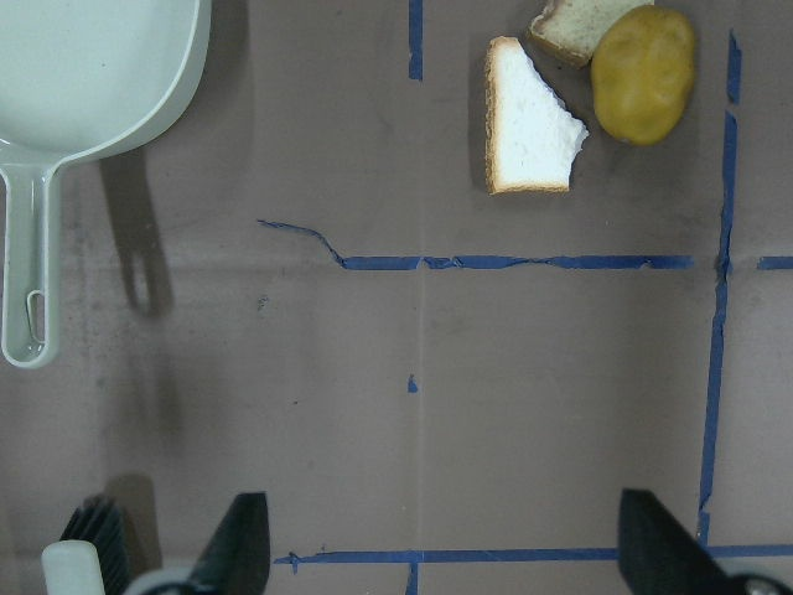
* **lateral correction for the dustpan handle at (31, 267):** Left.
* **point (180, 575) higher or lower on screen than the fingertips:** Lower.
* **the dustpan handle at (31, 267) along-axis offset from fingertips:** 0.206 m.
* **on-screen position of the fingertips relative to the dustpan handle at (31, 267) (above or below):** Below.
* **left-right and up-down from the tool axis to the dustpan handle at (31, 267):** Left 0.243 m, then up 0.054 m.
